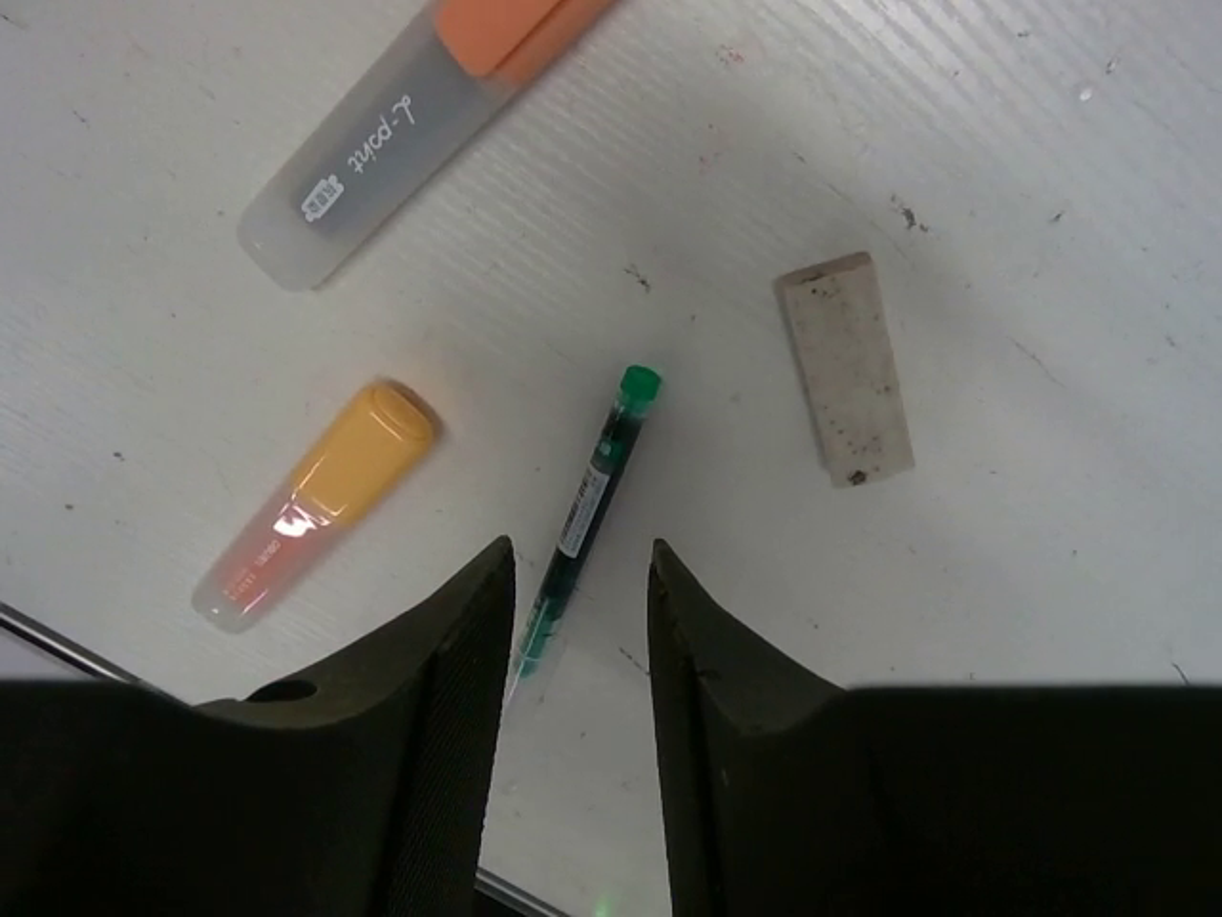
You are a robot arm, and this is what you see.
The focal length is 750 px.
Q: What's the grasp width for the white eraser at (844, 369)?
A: 0.02 metres
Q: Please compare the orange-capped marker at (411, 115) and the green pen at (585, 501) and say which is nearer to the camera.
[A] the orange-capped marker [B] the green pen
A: A
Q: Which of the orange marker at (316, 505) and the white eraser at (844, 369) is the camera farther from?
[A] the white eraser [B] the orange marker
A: B
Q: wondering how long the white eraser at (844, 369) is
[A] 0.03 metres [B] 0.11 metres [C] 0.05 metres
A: C
